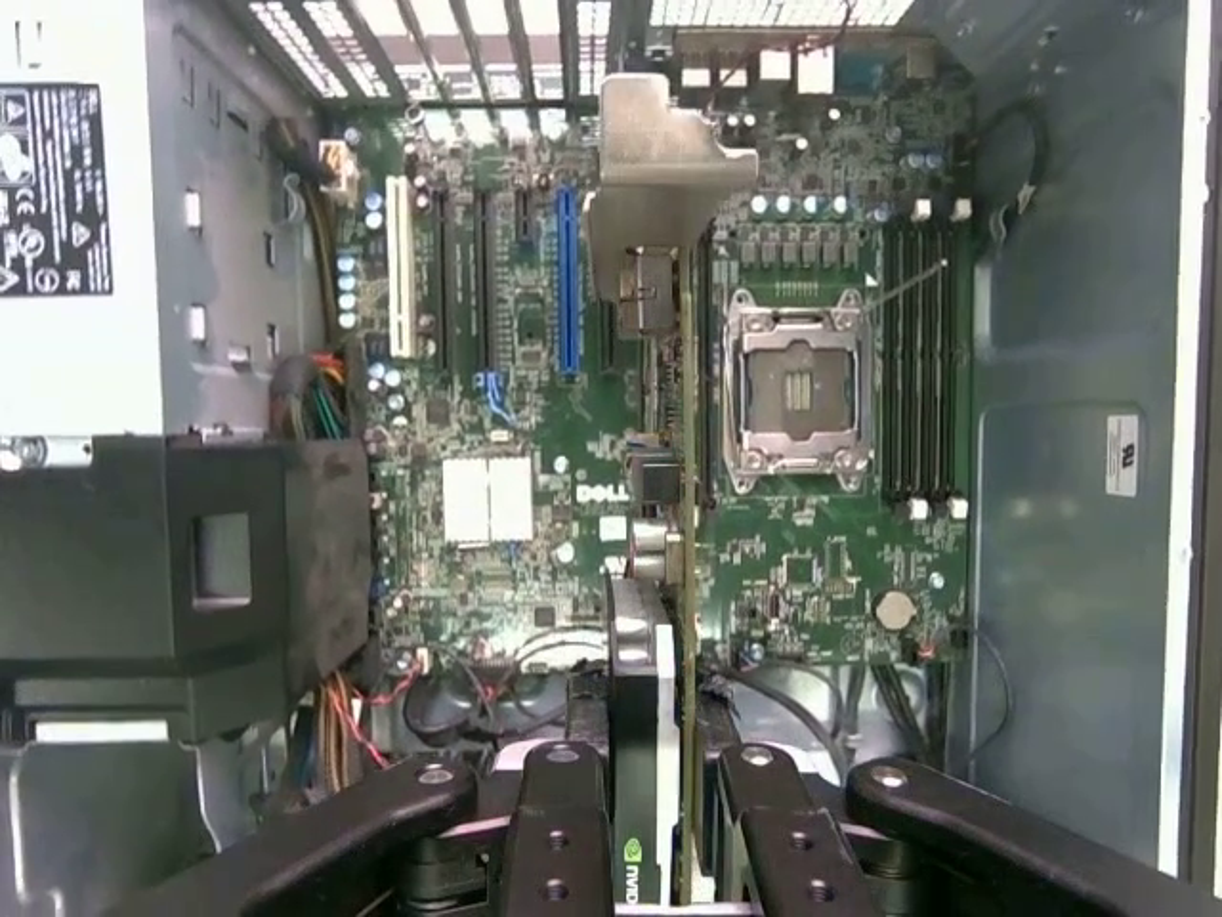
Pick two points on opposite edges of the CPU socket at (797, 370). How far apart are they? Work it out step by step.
Real size ≈ 8.3 cm
Endpoints: (797, 308), (797, 472)
Size in the image = 472 - 308 = 164 px
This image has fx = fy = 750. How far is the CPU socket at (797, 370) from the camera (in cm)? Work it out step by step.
Distance = focal length · real size / size in the image = 750 · 8.3 / 164 = 38.0 cm
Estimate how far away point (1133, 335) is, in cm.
26.4
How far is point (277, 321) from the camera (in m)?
0.325
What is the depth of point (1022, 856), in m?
0.081
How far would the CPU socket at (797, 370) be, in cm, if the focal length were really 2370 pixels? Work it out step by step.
Distance = focal length · real size / size in the image = 2370 · 8.3 / 164 = 119.9 cm
